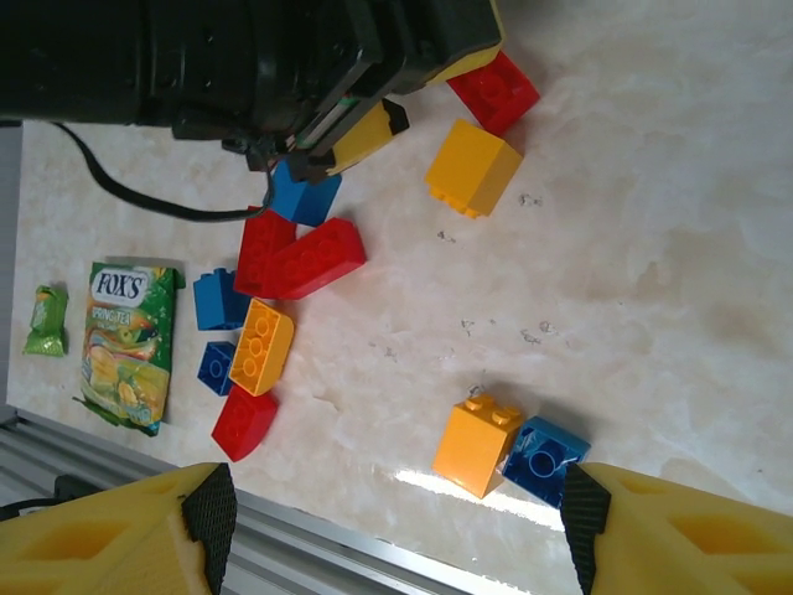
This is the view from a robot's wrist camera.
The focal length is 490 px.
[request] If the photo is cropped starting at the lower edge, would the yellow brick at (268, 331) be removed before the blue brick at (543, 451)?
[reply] no
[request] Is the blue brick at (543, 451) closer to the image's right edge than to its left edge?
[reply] yes
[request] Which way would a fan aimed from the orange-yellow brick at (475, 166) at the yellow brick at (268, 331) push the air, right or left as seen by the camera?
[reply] left
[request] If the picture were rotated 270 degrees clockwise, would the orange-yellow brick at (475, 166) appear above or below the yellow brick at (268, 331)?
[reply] above
